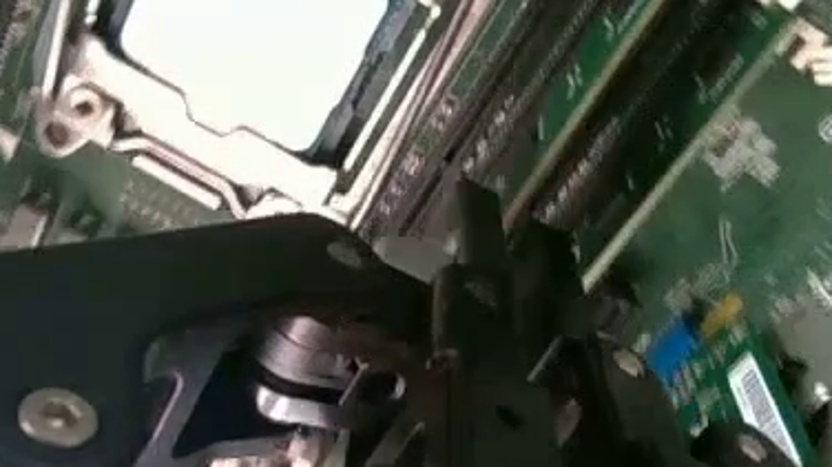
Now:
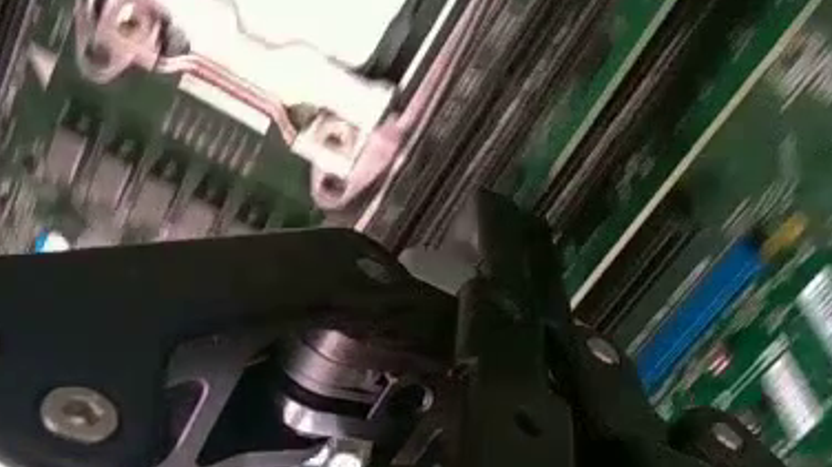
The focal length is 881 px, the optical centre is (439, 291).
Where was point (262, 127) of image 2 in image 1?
[212, 203]
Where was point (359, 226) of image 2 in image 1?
hidden
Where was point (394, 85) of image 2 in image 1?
[337, 169]
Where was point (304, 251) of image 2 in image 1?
moved
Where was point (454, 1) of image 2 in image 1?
[394, 88]
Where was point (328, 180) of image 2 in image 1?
hidden
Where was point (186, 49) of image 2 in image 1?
[139, 131]
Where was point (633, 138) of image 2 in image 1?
[572, 219]
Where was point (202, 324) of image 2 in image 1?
on the gripper
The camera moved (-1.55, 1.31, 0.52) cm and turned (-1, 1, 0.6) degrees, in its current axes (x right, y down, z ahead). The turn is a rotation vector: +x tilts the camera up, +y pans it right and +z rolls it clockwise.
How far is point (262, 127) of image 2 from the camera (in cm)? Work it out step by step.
Match in image 1: (212, 203)
Lens distortion: small
Corrected for the turn = (212, 203) rotated by (1, -1, -0.6) degrees = (194, 189)
Shift in x = 194 − 262 = -68 px
Pixels from centre = 194 − 439 = -245 px
Depth = (focal length × move right − pixels from centre × move ahead) / shift = (881 × (-1.55) − (-245) × 0.52) / (-68) = (-1365.55 − (-127.4)) / (-68) = -1238.15 / (-68) = 18.2 cm
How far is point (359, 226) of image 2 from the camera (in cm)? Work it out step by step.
Match in image 1: hidden, so can't triangulate
Depth ≈ 19.9 cm
